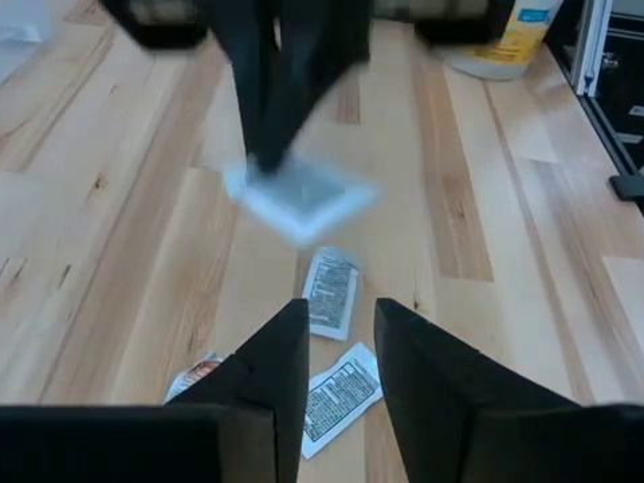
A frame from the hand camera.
What's the camera depth reading for the spot at <513, 389>? Round it. The spot at <513, 389> sits about 6 cm away.
The spot at <161, 366> — depth? Round it. The depth is 23 cm.
Using depth, how far is the spot at <513, 389> from the spot at <291, 413>? Round it. Approximately 3 cm.
How far into the scene is the spot at <69, 191>, counting from the camera? Round it. Somewhere near 29 cm.
Estimate the distance from the camera to the spot at <291, 413>. Round it. Looks like 7 cm.
Is the spot at <40, 248> farther from the camera than the spot at <281, 425>, or is it the other way around? The spot at <40, 248> is deeper.
